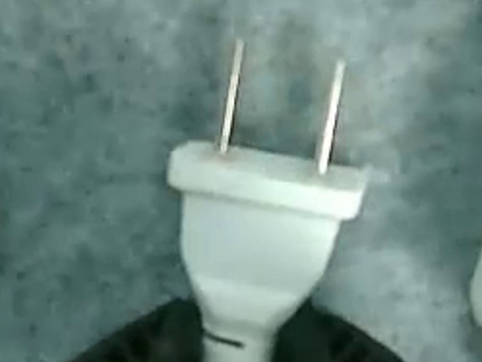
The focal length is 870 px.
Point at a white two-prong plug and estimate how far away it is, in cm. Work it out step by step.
Pixel: (264, 213)
Opposite edges: (182, 210), (321, 273)
Size in pixels = sqrt((321 - 182)^2 + (273 - 210)^2) = 153 px
Physical size: about 1.8 cm
Distance = focal length * physical size / size in pixels = 870 * 1.8 / 153 = 10.2 cm
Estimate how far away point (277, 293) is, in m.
0.10
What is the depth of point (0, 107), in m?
0.10
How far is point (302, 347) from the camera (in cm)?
10.2
